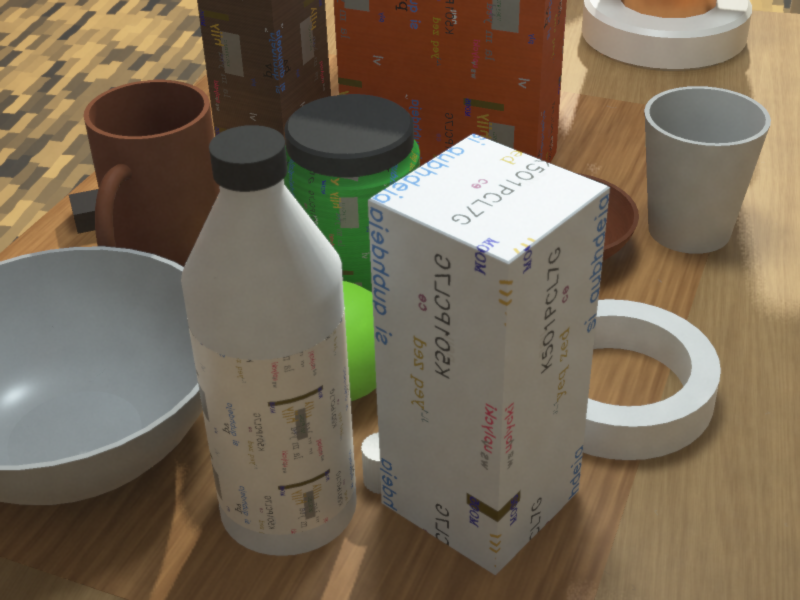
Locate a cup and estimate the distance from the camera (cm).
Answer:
(700,172), 70.6 cm

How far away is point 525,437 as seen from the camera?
513 mm

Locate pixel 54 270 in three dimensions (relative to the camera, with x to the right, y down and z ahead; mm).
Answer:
(-194, -17, 656)

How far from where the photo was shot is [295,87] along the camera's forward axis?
846 mm

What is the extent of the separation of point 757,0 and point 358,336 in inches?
91.60

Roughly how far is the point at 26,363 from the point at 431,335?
27.6 cm

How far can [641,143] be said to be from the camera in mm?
865

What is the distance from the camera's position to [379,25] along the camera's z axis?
0.783 m

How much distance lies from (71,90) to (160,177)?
71.86 inches

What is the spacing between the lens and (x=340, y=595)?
541 mm

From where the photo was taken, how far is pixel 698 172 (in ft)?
2.317

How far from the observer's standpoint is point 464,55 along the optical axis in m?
0.772

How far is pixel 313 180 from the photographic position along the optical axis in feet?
2.110

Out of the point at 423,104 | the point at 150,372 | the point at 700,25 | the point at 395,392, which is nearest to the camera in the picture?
the point at 395,392

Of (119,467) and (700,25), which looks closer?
(119,467)

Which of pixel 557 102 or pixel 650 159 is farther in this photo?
pixel 557 102

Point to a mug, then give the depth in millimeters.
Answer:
(152,167), 668 millimeters

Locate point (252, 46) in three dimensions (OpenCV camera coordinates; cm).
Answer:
(-10.3, -17.7, 81.5)

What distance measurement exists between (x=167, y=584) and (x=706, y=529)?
26.0 cm
